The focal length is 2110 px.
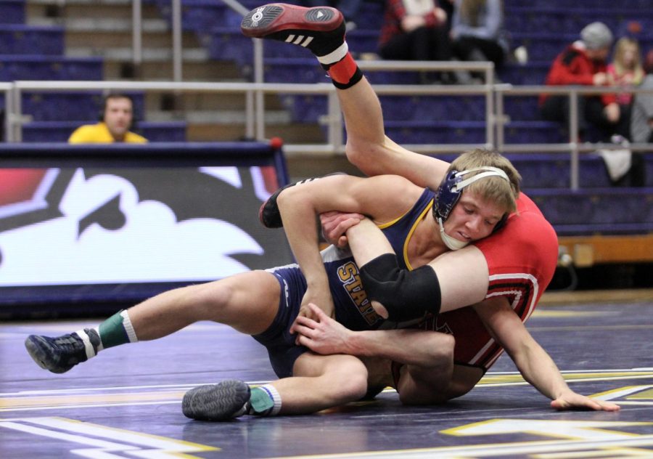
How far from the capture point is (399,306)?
18.6 feet

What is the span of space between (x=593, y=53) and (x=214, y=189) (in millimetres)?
5056

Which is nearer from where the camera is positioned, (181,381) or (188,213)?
(181,381)

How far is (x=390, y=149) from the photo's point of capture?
6.44 meters

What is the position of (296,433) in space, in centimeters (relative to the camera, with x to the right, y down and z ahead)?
(-7, 49, 511)

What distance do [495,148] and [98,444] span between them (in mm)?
10285

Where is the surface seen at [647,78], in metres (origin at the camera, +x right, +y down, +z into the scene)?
(2.61, -1.23, 17.13)

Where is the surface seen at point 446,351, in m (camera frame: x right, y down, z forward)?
(0.33, 0.34, 5.86)

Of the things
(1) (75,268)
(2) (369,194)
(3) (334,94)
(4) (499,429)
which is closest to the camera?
(4) (499,429)

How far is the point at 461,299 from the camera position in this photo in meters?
5.78

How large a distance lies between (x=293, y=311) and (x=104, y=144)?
6.19 metres

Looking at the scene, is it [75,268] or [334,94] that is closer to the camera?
[75,268]

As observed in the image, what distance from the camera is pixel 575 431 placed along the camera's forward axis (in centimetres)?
493

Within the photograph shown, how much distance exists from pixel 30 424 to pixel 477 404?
1.35 metres

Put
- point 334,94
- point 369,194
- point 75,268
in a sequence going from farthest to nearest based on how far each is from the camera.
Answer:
point 334,94
point 75,268
point 369,194

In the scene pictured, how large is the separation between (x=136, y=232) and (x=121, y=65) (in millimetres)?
4910

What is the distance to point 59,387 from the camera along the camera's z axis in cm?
703

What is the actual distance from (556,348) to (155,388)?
233cm

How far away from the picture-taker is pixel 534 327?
34.1ft

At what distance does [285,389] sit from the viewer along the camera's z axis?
18.7 feet

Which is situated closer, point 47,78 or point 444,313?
point 444,313

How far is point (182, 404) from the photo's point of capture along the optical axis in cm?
565

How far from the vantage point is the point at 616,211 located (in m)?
15.7
